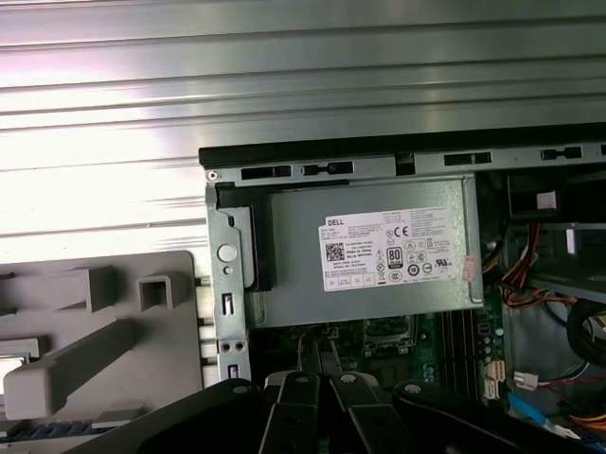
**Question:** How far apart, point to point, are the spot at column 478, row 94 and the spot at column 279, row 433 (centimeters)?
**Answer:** about 39.0 cm

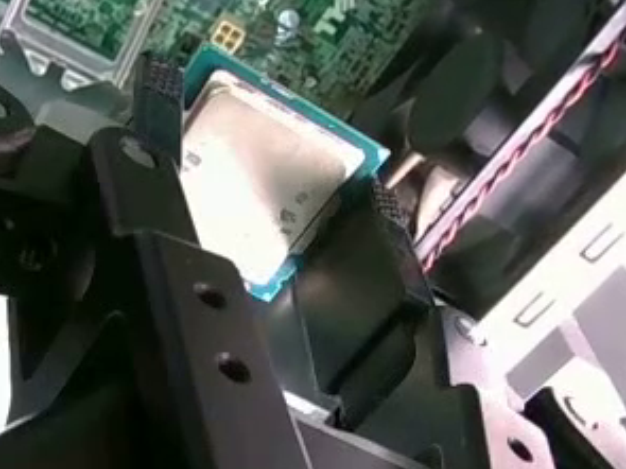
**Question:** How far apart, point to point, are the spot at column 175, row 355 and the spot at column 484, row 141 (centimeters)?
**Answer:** about 16.6 cm

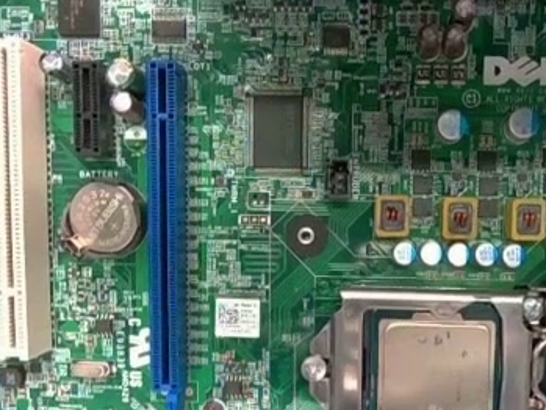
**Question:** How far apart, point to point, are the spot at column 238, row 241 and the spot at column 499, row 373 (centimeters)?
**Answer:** about 8.3 cm

